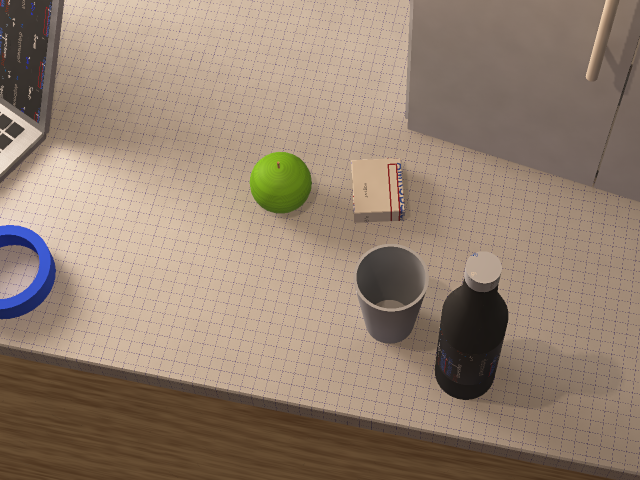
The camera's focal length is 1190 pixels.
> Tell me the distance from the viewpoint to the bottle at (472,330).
3.4 feet
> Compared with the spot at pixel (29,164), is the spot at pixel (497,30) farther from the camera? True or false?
False
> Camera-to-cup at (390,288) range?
4.0 feet
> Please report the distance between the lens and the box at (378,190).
4.2 feet
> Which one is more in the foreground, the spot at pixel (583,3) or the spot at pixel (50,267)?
The spot at pixel (583,3)
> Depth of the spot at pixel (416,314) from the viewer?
3.8 feet
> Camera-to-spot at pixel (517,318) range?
4.0 feet
